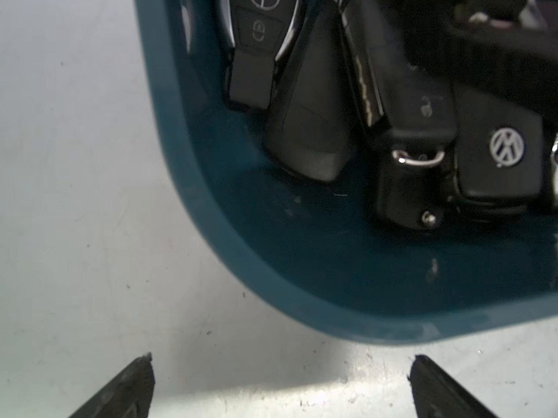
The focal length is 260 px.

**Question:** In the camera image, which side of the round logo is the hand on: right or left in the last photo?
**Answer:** left

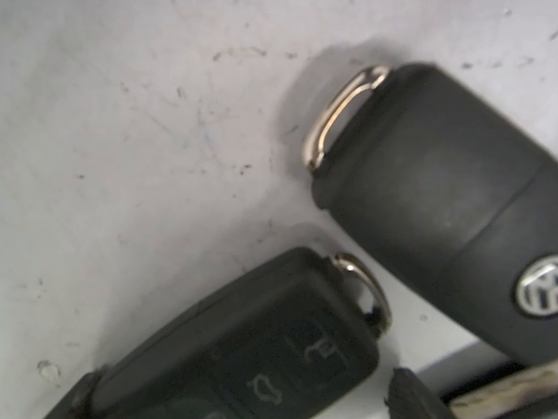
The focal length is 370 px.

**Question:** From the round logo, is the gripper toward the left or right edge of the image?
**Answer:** left

